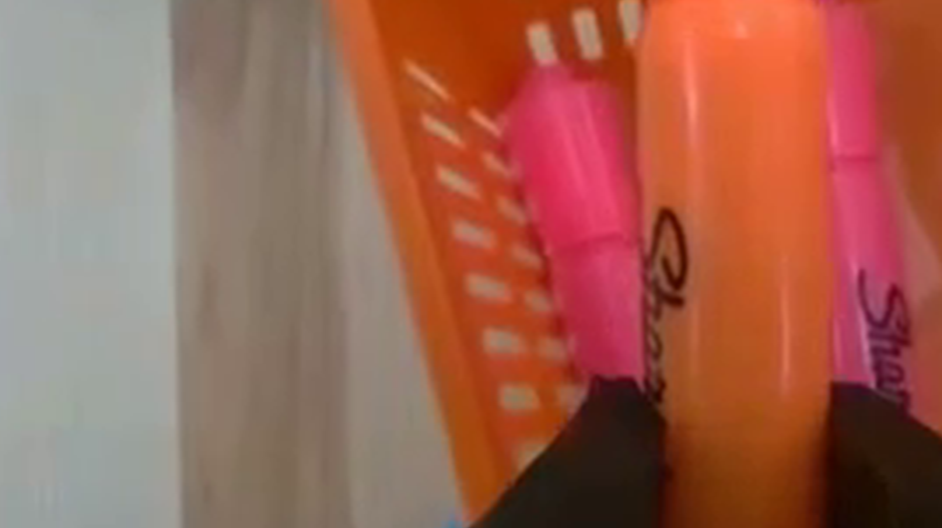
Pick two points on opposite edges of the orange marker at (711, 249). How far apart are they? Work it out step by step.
Actual size ≈ 1.5 cm
Endpoints: (647, 250), (829, 249)
Apparent size = sqrt((829 - 647)^2 + (250 - 249)^2) = 182 px
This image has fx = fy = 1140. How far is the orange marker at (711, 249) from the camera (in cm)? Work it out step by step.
Depth = focal length * actual size / apparent size = 1140 * 1.5 / 182 = 9.4 cm
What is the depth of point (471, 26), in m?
0.16
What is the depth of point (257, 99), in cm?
18.8
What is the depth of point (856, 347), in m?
0.14
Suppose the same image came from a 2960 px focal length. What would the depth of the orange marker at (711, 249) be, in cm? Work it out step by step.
Depth = focal length * actual size / apparent size = 2960 * 1.5 / 182 = 24.4 cm
